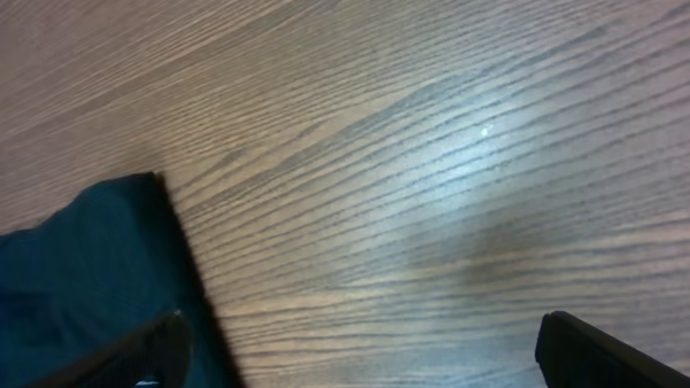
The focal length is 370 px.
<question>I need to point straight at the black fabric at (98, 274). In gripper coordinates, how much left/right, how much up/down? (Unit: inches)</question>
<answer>9 to the left, 5 down</answer>
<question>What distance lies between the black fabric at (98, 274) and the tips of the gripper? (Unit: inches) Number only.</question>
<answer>13</answer>
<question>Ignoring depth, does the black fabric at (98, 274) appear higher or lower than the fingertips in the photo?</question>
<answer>higher</answer>
